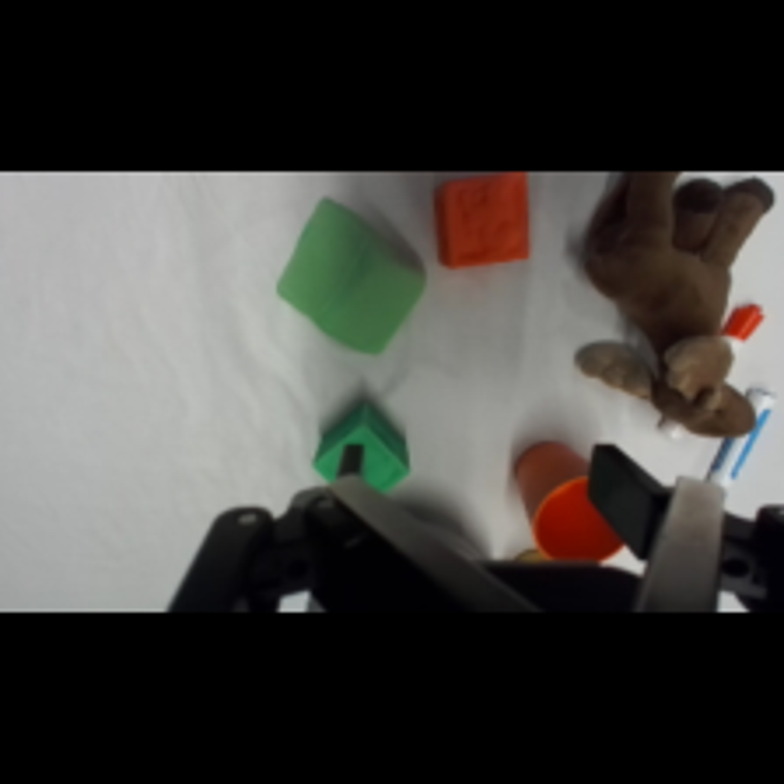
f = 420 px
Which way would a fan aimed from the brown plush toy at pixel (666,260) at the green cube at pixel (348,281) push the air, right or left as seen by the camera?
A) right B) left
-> B
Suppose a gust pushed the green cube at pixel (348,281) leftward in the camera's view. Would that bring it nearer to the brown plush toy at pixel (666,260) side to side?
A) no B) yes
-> A
